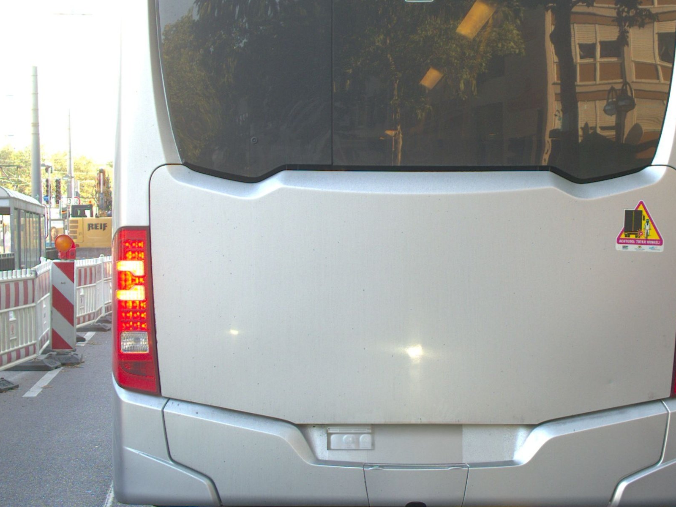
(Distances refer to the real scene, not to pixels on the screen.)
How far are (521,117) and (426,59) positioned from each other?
446 millimetres

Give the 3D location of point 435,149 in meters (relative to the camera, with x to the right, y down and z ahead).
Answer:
(0.39, -0.41, 5.73)

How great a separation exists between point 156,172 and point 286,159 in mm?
526

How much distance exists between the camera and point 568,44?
5771 mm

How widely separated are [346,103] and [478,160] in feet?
1.88

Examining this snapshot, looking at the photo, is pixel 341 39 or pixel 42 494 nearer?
pixel 341 39

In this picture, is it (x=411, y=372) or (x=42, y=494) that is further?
(x=42, y=494)

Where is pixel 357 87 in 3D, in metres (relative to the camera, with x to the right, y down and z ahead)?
(0.08, -0.66, 5.76)

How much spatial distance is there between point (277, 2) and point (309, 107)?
17.0 inches

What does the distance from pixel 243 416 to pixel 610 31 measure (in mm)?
2118

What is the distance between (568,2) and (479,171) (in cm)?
76

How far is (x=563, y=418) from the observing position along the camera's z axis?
19.0 ft

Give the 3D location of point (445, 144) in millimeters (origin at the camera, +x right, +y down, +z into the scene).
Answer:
(430, -431, 5763)

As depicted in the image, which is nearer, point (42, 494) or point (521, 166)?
point (521, 166)

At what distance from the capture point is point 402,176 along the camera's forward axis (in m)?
5.84

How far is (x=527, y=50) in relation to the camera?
228 inches

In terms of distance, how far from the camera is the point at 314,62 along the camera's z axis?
578cm

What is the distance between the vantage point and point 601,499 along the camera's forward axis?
583cm

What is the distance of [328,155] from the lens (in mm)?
5807

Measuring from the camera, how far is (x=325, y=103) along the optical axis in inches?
227

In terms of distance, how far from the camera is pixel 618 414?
579 cm
